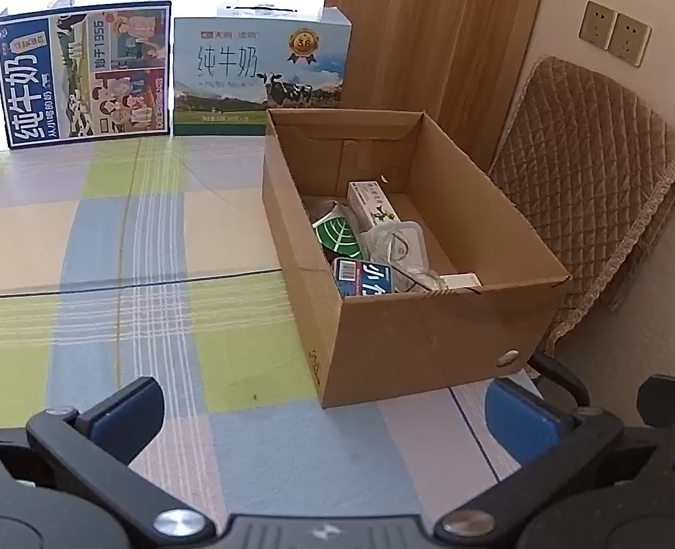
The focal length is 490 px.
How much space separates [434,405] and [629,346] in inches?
25.46

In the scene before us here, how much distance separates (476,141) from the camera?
112.7cm

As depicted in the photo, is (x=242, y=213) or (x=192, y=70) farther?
(x=192, y=70)

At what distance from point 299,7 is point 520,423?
0.785m

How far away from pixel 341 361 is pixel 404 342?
5.1cm

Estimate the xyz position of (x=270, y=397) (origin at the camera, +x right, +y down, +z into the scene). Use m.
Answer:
(-0.058, 0.108, 0.420)

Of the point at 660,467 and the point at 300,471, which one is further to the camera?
the point at 300,471

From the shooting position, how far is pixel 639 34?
0.710 meters

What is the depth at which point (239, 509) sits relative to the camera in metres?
0.335

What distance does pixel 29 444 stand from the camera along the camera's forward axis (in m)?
0.080

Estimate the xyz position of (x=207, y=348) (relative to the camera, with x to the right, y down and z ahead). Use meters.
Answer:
(-0.122, 0.070, 0.452)

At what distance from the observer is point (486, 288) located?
369 mm

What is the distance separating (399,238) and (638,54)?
0.646 m

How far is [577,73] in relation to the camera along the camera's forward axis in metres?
0.828

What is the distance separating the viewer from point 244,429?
39.1 centimetres

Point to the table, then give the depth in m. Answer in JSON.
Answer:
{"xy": [4, 265], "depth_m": 0.479}

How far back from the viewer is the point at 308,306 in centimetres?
43.4

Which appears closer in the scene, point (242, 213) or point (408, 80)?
point (242, 213)
